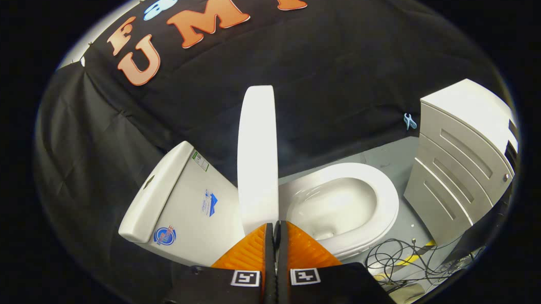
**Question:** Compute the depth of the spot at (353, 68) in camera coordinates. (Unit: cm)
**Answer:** It's 72.9 cm away.

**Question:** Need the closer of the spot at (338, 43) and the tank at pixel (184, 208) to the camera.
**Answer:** The tank at pixel (184, 208) is nearer the lens.

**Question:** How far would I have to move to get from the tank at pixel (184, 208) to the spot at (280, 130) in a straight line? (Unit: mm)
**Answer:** The distance is about 787 mm.

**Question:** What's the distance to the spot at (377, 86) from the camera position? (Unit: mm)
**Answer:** 782 mm, roughly.

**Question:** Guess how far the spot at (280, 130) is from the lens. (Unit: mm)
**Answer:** I'd say 998 mm.

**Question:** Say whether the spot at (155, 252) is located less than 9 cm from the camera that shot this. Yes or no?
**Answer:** No

